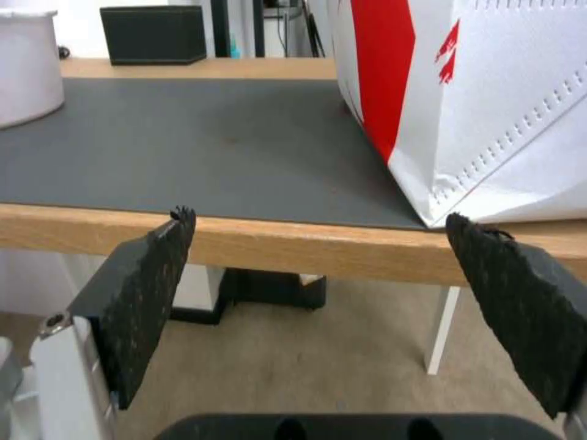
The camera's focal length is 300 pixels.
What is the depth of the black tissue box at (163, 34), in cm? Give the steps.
Actual span ≈ 23.0 cm
Edge pixels: (105, 36), (204, 34)
Apparent span = √((204 − 105)² + (36 − 34)²) = 99 px
Distance from the camera = focal length × actual span / apparent span = 300 × 23.0 / 99 = 69.7 cm
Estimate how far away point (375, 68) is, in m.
0.21
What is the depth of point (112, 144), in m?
0.34
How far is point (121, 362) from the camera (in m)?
0.08
